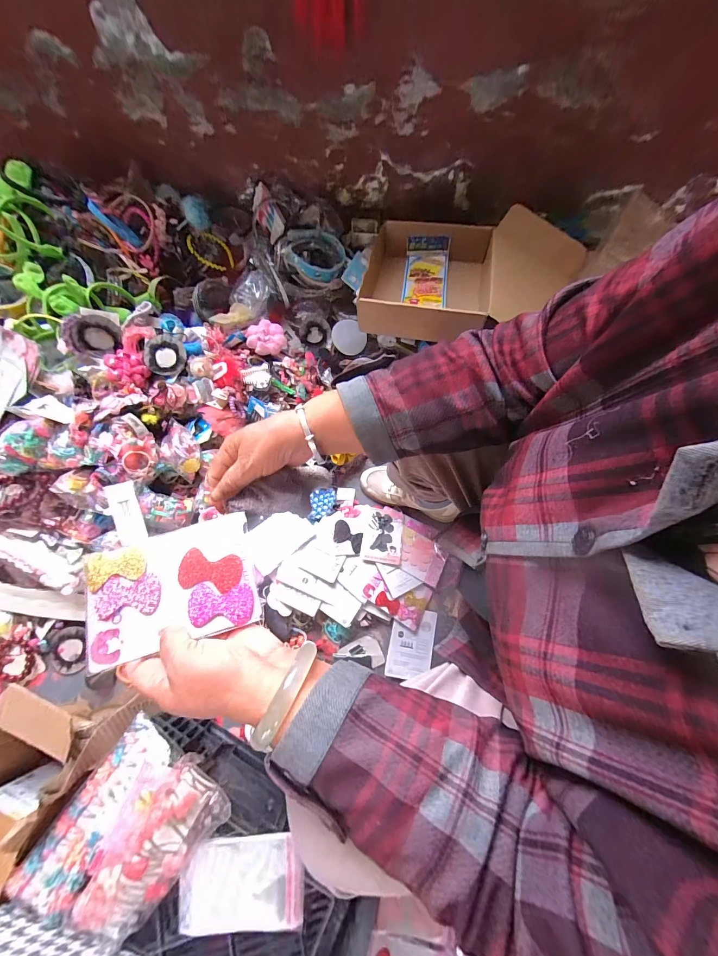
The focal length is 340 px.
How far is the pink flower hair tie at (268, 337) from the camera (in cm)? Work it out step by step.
Endpoints: (245, 337), (286, 337)
Real span ≈ 10.7 cm
Apparent span = 286 - 245 = 41 px
Depth = focal length · real span / apparent span = 340 · 10.7 / 41 = 88.7 cm
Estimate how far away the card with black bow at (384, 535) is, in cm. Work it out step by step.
Endpoints: (384, 507), (384, 564)
Real span ≈ 13.1 cm
Apparent span = 564 - 507 = 57 px
Depth = focal length · real span / apparent span = 340 · 13.1 / 57 = 78.1 cm
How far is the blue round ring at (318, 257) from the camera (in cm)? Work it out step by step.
Endpoints: (281, 256), (347, 256)
Real span ≈ 17.2 cm
Apparent span = 347 - 281 = 66 px
Depth = focal length · real span / apparent span = 340 · 17.2 / 66 = 88.6 cm
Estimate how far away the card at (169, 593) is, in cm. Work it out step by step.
Endpoints: (85, 622), (253, 571)
Real span ≈ 15.2 cm
Apparent span = √((253 - 85)² + (622 - 571)²) = 176 px
Depth = focal length · real span / apparent span = 340 · 15.2 / 176 = 29.4 cm
